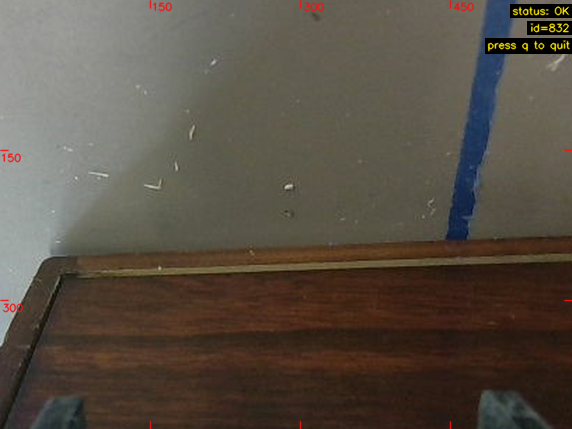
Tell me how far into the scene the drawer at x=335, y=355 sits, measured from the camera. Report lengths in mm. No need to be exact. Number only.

237

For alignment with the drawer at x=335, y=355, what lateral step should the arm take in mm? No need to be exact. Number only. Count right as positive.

24

